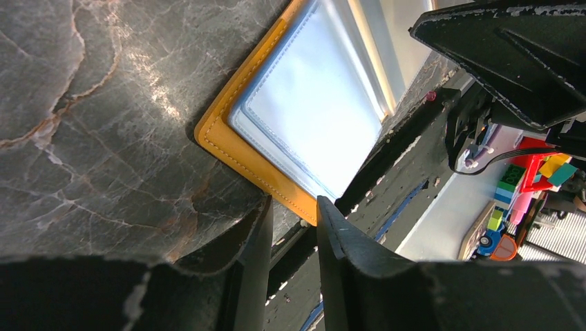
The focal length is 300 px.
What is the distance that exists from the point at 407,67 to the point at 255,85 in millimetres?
116

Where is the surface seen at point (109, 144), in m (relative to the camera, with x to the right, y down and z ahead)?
(-0.059, -0.007, 0.092)

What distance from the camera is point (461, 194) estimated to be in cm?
43.4

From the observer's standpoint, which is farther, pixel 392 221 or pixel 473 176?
pixel 473 176

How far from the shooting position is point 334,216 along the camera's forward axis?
0.366 ft

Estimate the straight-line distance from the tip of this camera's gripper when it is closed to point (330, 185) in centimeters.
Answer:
2.8

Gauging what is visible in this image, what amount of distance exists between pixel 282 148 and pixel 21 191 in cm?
8.8

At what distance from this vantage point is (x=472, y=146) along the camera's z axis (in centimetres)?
38.1

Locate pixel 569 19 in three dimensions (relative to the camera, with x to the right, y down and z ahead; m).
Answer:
(0.105, -0.057, 0.115)

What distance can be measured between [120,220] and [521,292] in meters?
0.112

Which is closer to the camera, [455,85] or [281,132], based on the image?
[281,132]

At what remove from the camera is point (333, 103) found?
5.77 inches

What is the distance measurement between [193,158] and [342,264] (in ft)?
0.237

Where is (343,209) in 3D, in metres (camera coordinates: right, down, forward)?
(0.033, 0.031, 0.216)

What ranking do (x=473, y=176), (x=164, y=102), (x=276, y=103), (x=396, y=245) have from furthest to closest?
(x=473, y=176), (x=396, y=245), (x=276, y=103), (x=164, y=102)

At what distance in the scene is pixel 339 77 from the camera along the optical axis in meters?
0.143

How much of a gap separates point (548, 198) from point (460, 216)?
332.0 cm

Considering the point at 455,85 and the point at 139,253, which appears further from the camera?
the point at 455,85

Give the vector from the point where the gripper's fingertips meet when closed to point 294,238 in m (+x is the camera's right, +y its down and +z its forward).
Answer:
(0.000, 0.029, 0.046)

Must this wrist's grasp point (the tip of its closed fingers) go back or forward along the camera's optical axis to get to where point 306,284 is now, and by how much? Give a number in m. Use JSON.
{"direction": "forward", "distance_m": 0.059}

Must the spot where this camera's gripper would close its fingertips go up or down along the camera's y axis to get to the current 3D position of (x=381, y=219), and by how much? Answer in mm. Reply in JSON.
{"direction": "down", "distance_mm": 28}

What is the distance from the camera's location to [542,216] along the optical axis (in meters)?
3.328

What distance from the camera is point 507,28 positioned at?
5.02 inches

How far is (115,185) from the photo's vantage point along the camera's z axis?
0.321ft

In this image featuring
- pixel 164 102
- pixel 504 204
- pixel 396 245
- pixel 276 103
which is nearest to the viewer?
pixel 164 102

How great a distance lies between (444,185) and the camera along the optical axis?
14.03 inches

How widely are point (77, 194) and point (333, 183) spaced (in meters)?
0.117
